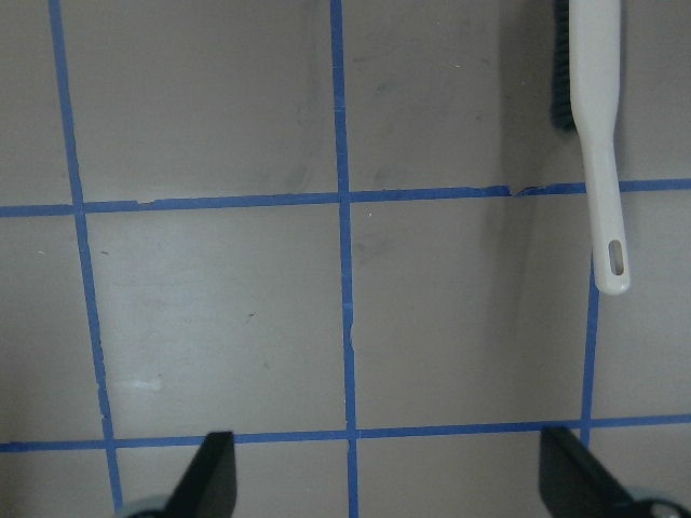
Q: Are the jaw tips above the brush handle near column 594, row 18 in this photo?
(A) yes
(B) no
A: (B) no
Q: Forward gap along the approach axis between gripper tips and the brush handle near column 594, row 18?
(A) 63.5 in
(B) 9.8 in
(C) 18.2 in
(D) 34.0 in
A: (B) 9.8 in
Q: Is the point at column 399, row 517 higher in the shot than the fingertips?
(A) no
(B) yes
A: (A) no
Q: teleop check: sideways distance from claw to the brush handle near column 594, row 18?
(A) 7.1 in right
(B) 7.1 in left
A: (A) 7.1 in right
